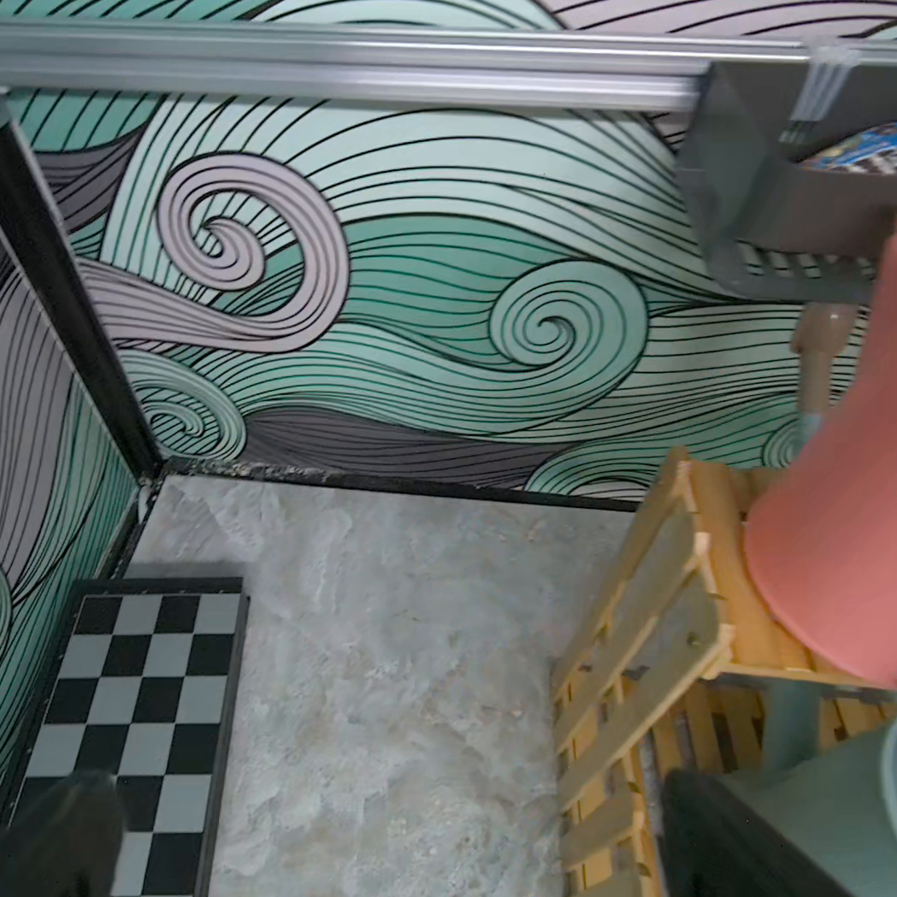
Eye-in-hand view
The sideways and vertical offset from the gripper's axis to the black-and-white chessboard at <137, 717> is 19.8cm to the left and 28.1cm down.
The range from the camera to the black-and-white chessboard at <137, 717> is 45.7cm.
